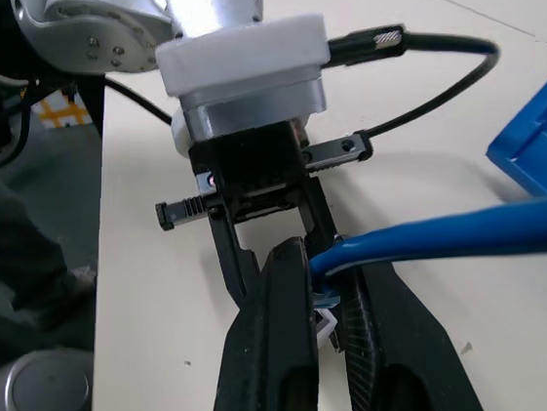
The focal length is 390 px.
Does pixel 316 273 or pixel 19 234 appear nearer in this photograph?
pixel 316 273

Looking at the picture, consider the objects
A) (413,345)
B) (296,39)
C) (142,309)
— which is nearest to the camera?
(413,345)

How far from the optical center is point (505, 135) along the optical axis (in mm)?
194

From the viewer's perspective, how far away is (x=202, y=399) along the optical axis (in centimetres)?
17.0

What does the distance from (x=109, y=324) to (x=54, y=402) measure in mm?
147

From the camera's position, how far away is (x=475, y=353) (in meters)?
0.16

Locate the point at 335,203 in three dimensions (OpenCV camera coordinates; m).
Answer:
(0.038, -0.001, 0.233)

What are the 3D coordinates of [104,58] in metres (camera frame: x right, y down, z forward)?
(-0.080, -0.070, 0.184)

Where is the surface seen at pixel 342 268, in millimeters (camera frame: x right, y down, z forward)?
(14, 13, 76)

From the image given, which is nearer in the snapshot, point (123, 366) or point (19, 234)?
point (123, 366)

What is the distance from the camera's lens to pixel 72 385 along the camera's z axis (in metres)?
0.31

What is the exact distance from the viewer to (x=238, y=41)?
4.16 inches

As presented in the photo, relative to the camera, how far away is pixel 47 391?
0.965ft

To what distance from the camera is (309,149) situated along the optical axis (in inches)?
6.55

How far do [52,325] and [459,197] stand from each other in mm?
1026

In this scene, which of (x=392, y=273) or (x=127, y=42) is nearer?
(x=392, y=273)

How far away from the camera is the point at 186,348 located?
18.8 centimetres

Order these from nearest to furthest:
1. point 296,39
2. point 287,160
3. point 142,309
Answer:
point 296,39
point 287,160
point 142,309

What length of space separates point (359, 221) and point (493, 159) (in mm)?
79

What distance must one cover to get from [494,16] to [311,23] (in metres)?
0.34

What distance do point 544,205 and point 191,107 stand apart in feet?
0.30

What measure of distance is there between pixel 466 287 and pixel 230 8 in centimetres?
16.0

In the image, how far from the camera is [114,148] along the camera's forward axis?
12.09 inches
